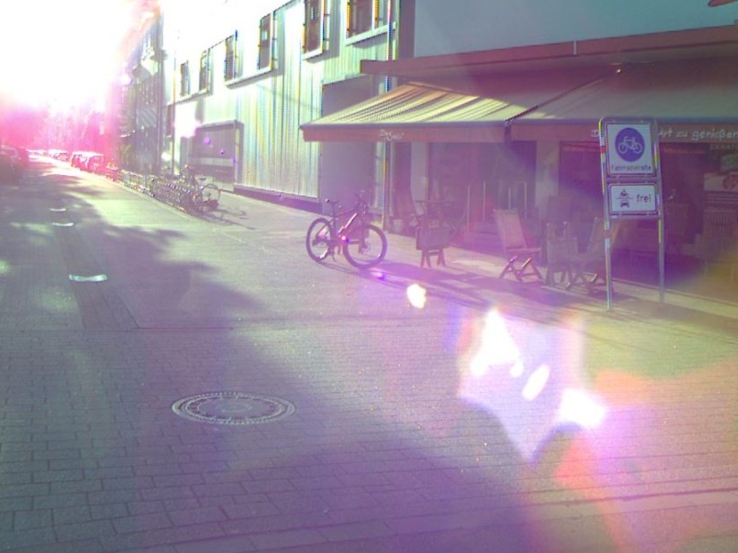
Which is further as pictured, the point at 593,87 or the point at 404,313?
the point at 593,87

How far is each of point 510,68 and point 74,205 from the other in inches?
591

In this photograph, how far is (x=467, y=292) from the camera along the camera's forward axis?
11.4 metres

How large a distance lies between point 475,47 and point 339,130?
384cm

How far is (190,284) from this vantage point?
11160 mm

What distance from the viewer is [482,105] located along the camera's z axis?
14.8 meters

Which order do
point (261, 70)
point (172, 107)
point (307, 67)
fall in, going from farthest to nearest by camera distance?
1. point (172, 107)
2. point (261, 70)
3. point (307, 67)

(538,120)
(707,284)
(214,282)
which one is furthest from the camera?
(538,120)

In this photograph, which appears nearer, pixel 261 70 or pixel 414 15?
pixel 414 15

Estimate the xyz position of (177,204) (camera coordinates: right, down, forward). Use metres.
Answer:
(-6.14, -2.20, 27.71)

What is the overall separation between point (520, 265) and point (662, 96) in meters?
3.05

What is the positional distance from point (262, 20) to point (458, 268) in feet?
67.3

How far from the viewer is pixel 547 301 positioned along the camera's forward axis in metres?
10.8

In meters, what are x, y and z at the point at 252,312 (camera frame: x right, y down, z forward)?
(-1.22, 0.36, 9.22)

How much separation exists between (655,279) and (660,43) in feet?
12.1

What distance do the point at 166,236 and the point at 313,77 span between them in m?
9.72

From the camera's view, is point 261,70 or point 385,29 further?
point 261,70

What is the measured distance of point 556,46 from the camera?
586 inches

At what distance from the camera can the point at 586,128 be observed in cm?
1263

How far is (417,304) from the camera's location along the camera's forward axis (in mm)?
10156

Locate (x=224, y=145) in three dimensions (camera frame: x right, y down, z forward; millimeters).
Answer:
(-6173, -5358, 37029)

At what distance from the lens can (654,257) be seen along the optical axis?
1515cm

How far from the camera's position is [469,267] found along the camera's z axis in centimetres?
1378
